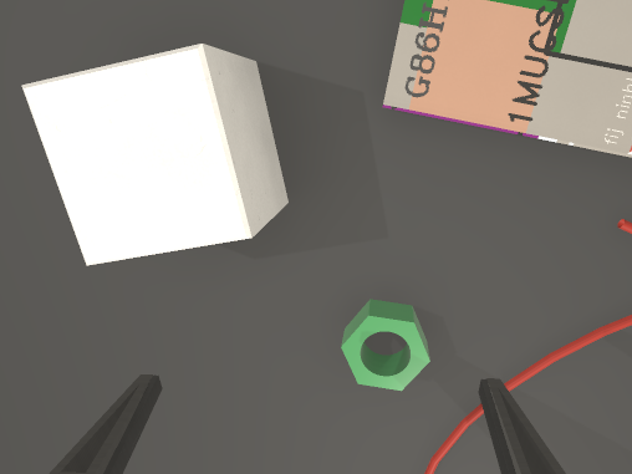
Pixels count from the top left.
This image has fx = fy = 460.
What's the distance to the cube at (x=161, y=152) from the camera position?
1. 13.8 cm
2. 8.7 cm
1
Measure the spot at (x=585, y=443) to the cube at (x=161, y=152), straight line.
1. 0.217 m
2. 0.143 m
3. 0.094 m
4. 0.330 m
1
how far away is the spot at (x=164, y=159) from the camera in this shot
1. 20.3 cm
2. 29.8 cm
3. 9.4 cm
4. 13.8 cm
4
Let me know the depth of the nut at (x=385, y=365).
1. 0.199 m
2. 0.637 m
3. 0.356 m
1
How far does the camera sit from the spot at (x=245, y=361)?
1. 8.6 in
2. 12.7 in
1
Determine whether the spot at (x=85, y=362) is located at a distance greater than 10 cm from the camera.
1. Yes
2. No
1
